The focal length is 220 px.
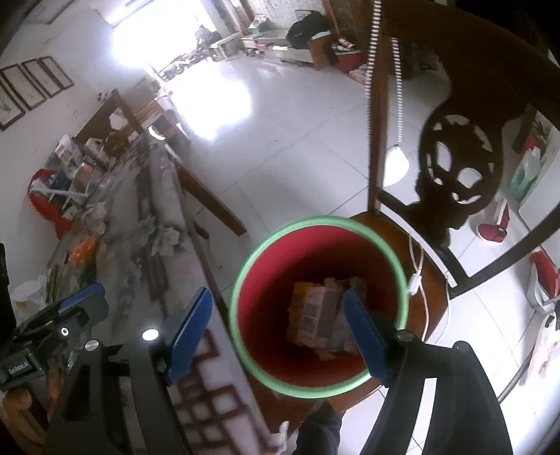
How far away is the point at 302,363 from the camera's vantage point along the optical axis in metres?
0.325

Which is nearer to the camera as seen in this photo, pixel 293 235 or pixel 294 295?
pixel 293 235

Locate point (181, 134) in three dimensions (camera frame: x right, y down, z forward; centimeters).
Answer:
(-97.5, -93.4, 190.5)

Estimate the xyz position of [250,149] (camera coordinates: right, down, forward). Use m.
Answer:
(-0.218, -0.581, 1.559)

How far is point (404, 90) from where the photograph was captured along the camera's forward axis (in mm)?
1364

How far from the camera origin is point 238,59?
3.039 metres

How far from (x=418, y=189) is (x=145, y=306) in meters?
0.528

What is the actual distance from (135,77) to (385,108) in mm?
3761

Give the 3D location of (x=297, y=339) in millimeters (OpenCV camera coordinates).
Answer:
(33, 211, 377)

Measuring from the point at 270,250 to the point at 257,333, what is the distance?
0.452ft

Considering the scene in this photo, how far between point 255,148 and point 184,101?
2.210 meters

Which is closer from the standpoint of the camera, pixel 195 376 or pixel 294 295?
pixel 195 376

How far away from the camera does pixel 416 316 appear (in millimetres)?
408

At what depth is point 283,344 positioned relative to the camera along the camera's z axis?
37.4 cm

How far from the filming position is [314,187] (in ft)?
3.926

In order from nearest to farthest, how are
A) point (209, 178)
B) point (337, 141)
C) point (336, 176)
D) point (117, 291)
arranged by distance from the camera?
point (117, 291)
point (336, 176)
point (337, 141)
point (209, 178)

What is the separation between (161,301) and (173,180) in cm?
28.4

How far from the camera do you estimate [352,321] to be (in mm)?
97

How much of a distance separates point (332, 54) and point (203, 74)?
9.020ft

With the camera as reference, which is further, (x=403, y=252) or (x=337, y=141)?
(x=337, y=141)

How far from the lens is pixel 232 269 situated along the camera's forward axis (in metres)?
1.128

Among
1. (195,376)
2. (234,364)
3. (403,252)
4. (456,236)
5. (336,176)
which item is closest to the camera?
(195,376)

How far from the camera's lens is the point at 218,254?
1208 millimetres
